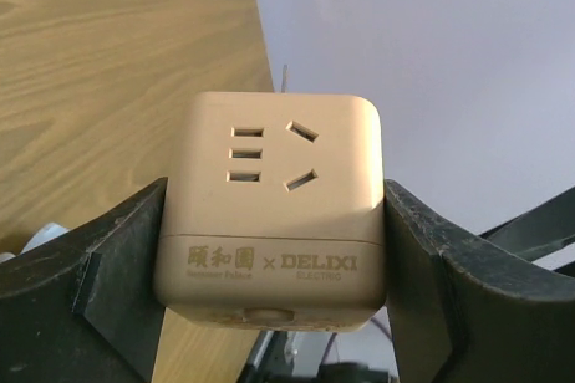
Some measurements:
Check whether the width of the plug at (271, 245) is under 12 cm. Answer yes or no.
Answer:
yes
